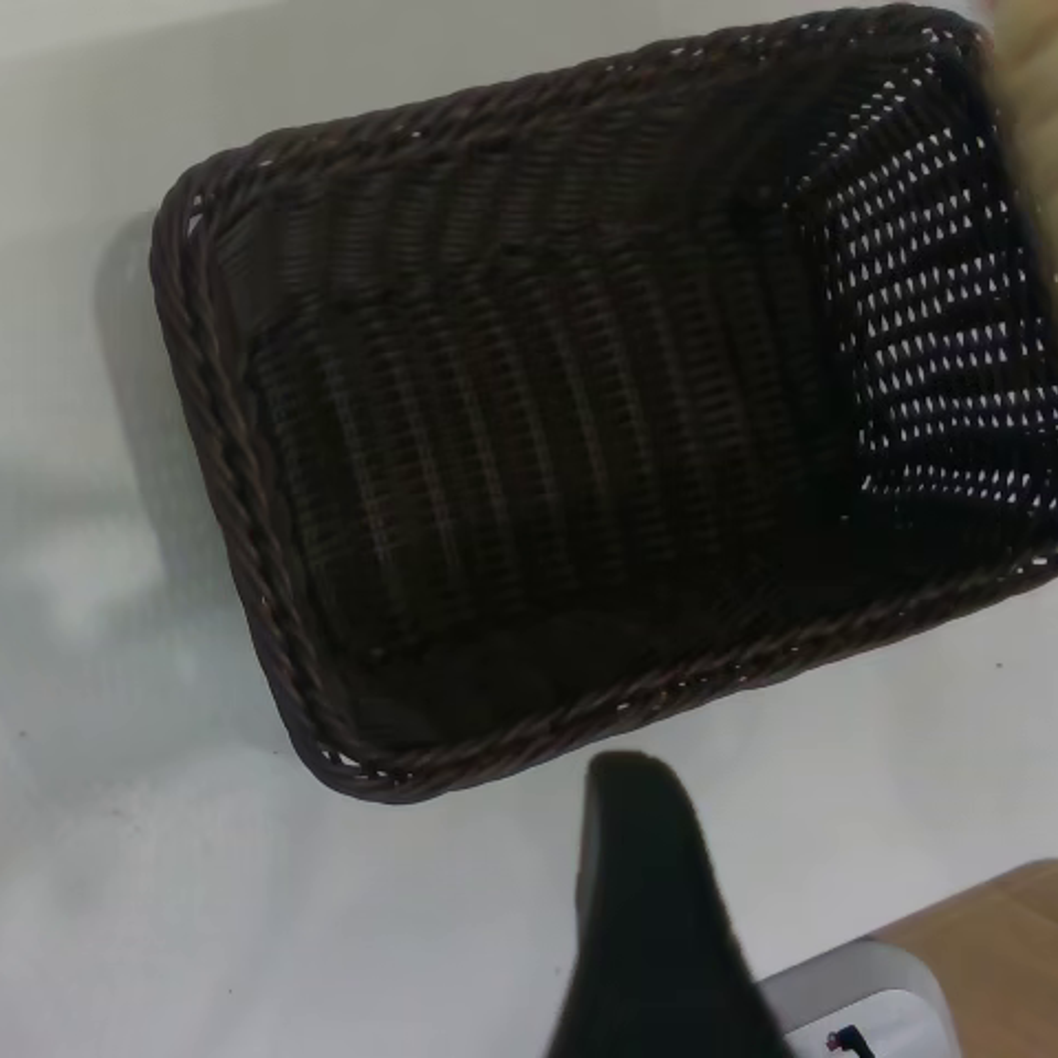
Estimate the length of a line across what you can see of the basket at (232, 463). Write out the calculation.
True size ≈ 19.7 cm
Edge pixels: (543, 74), (706, 701)
Size in the image = √((706 - 543)² + (701 - 74)²) = 648 px
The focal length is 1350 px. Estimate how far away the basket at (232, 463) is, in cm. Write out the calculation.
Distance = focal length · true size / size in the image = 1350 · 19.7 / 648 = 41.0 cm
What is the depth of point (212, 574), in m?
0.484
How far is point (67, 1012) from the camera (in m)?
0.464
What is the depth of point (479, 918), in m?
0.506
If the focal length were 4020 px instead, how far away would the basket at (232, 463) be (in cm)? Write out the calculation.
Distance = focal length · true size / size in the image = 4020 · 19.7 / 648 = 122.2 cm
